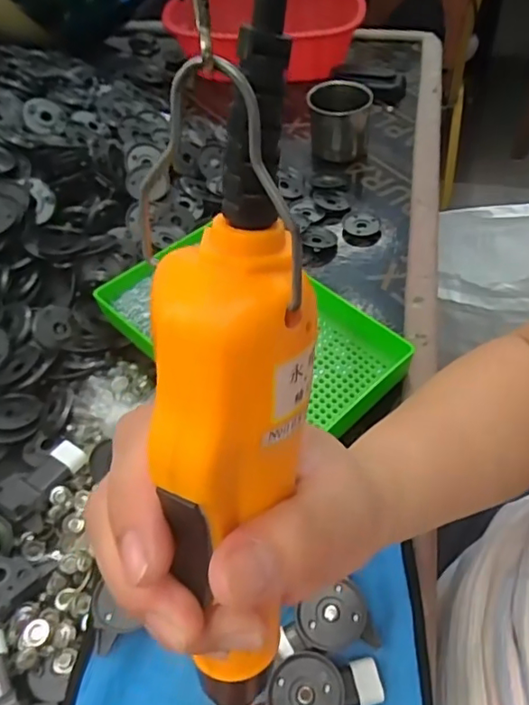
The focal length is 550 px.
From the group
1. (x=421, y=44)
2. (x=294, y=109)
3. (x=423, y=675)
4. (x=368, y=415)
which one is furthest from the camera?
(x=421, y=44)

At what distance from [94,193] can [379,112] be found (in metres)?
0.430

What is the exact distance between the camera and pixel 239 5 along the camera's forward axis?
98.4 centimetres

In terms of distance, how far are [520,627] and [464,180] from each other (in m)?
2.073

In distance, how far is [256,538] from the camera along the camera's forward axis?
0.131 m

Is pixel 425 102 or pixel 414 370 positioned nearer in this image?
pixel 414 370

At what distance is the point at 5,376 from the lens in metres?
0.483

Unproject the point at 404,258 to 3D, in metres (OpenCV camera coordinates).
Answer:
(0.148, -0.097, 0.571)

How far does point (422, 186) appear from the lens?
0.639 meters

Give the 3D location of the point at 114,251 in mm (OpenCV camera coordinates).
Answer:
(-138, -93, 544)

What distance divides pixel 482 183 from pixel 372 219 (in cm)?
174.5

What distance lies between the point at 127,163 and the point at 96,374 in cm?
24.5

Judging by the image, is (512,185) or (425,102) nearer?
(425,102)

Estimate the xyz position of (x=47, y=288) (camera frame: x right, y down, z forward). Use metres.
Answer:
(-0.194, -0.057, 0.533)

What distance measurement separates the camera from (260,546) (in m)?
0.130

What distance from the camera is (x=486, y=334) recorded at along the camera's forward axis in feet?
2.681

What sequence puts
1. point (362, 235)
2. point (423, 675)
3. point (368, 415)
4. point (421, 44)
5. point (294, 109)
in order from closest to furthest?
point (423, 675)
point (368, 415)
point (362, 235)
point (294, 109)
point (421, 44)

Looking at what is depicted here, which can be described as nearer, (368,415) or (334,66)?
(368,415)

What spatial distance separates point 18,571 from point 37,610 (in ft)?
0.091

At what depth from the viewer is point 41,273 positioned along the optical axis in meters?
0.527

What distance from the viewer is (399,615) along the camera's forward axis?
0.332 meters

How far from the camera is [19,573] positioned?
0.361 metres

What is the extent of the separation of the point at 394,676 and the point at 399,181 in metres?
0.536
